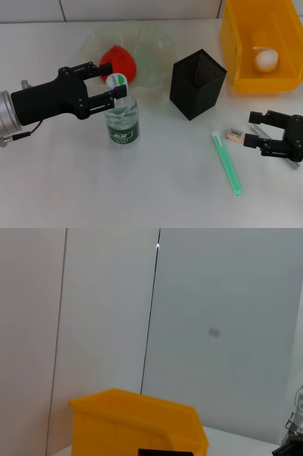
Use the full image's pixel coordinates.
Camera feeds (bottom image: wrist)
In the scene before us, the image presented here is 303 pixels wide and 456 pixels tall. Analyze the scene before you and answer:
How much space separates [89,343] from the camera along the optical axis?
0.626 m

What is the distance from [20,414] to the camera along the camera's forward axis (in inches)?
18.83

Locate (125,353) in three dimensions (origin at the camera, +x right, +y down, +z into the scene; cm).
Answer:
(-6.9, 2.9, 78.9)

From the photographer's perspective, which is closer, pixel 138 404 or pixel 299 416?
pixel 138 404

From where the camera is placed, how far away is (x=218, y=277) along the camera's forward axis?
2.713ft

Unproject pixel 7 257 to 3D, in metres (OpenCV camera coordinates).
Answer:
(-0.200, -0.117, 0.417)

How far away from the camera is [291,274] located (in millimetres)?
764

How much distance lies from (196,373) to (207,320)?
15.2 cm

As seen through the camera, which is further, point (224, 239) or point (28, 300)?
point (224, 239)

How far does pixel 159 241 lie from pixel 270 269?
0.323m

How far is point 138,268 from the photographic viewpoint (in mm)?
790

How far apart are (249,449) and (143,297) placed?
475 millimetres

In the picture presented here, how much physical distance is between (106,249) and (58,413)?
34.9 cm

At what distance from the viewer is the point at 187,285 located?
85.9 cm

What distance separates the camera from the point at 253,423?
80.8 centimetres

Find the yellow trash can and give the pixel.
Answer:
[137, 426]

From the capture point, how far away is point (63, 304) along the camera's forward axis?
1.752ft

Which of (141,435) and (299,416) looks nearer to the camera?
(141,435)
